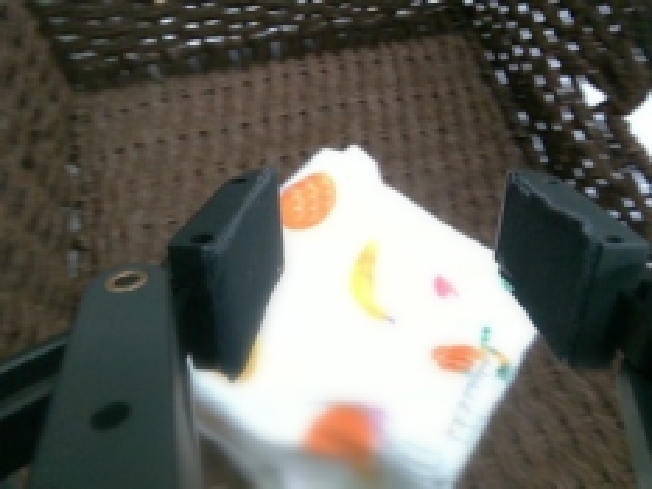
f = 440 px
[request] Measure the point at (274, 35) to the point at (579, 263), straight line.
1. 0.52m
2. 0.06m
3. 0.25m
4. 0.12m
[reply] 3.
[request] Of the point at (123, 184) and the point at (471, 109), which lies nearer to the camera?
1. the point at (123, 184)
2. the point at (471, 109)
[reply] 1.
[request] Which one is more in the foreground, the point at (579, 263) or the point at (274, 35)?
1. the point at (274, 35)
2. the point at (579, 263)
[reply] 2.
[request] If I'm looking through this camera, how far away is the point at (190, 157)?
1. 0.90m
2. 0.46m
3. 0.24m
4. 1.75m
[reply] 3.
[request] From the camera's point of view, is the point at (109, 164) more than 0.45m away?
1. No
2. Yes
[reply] 1.
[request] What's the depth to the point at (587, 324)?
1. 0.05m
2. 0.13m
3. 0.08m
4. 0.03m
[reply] 3.
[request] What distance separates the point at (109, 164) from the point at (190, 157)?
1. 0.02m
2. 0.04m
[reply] 2.
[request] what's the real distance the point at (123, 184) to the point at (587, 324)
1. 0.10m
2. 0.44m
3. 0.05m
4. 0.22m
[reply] 4.
